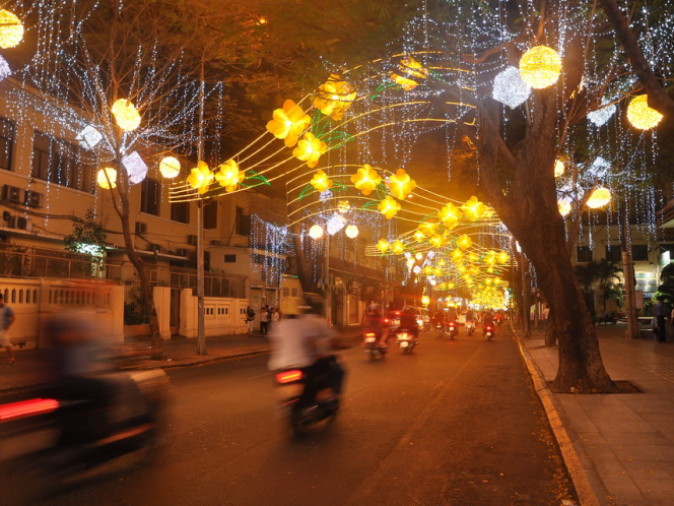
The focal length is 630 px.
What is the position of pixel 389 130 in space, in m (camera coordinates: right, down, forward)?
(1.56, -3.65, 18.90)

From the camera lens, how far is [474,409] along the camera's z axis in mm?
10664

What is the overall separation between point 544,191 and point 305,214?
820 inches

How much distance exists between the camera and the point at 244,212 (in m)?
39.0

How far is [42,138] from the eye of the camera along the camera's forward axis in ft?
77.2

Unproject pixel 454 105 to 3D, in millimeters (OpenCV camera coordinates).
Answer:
(2409, -3034, 12983)

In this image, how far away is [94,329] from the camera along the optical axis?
20.8ft

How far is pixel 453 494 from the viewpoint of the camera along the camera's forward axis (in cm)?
581

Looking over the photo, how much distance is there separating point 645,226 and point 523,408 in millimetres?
49881

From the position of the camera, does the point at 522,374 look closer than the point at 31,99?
Yes

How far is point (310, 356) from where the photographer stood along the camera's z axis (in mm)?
8453

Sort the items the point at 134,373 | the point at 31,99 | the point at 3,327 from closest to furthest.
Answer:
the point at 134,373 < the point at 3,327 < the point at 31,99

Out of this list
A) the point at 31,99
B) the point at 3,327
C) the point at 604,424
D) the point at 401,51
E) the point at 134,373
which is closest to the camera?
the point at 134,373

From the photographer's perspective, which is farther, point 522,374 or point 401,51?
point 522,374

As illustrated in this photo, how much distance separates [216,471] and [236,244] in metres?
31.7

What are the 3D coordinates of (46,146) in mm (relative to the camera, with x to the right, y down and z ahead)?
(-10840, -3955, 23836)

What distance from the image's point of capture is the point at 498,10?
11.7 meters

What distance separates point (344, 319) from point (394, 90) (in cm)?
3950

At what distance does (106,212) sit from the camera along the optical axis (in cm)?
2669

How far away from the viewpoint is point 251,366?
18.1 m

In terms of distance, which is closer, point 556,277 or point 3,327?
point 556,277

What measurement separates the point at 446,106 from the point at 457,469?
7856 millimetres

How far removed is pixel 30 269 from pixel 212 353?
6317 mm
